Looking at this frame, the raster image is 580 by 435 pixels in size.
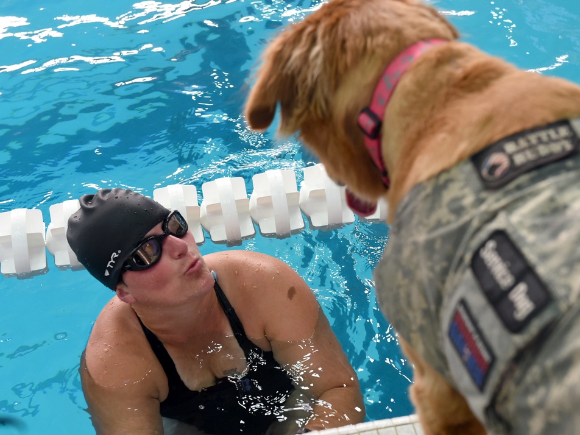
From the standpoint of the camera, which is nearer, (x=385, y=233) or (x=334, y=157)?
(x=334, y=157)

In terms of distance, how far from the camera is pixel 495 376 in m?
1.02

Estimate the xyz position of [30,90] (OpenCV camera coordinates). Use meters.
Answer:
(-2.62, -1.28, 5.58)

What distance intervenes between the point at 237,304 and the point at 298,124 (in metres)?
1.45

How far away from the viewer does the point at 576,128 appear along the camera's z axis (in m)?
1.09

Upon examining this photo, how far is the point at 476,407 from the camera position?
1.12m

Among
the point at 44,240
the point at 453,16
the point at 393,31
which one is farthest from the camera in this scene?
the point at 453,16

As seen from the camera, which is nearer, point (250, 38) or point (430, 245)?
point (430, 245)

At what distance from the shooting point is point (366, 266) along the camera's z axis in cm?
401

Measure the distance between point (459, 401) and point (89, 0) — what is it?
6.91 m

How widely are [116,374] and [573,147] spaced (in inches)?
87.7

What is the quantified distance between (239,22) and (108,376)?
4767 mm

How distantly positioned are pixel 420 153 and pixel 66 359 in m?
3.28

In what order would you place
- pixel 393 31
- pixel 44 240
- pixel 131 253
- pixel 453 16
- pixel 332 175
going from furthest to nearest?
pixel 453 16
pixel 44 240
pixel 131 253
pixel 332 175
pixel 393 31

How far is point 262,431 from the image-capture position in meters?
2.74

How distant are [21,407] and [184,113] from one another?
2933 mm

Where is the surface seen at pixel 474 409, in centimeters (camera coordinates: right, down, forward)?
(38, 40, 114)

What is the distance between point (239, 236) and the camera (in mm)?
3761

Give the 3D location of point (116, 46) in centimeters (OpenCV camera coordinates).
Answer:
(-190, -187, 604)

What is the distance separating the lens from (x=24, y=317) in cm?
402

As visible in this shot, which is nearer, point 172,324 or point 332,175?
point 332,175

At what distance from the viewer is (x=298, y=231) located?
3.78 metres

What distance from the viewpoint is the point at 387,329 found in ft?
12.2
